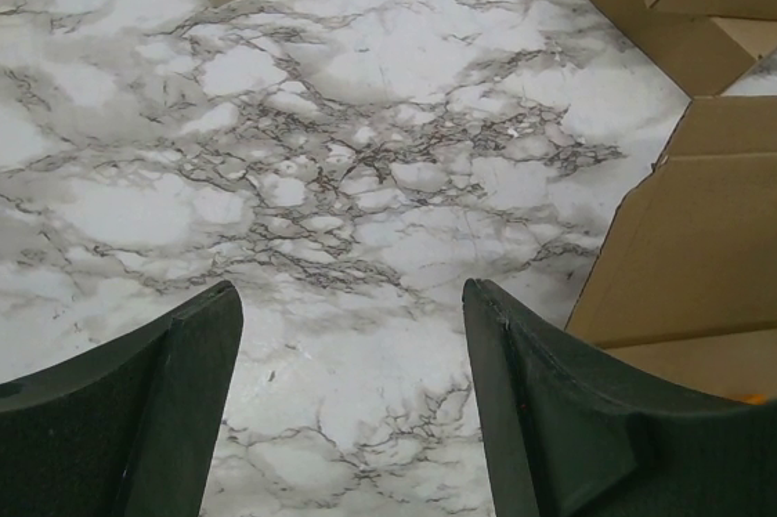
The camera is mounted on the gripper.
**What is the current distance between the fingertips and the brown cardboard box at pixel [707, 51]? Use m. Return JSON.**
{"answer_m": 0.398}

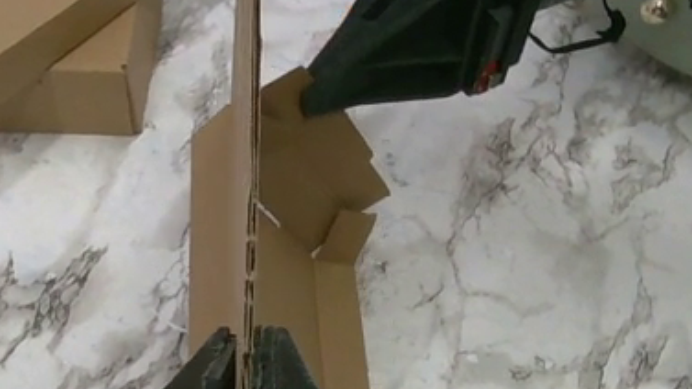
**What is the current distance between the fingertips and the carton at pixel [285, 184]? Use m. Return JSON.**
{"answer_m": 0.251}

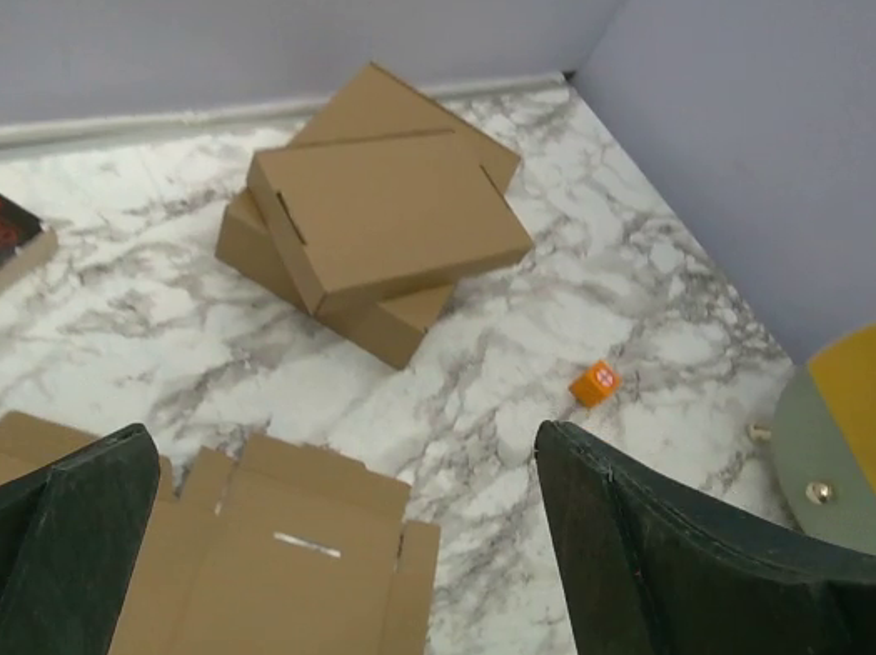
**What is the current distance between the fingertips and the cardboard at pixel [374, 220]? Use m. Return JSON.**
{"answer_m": 0.366}

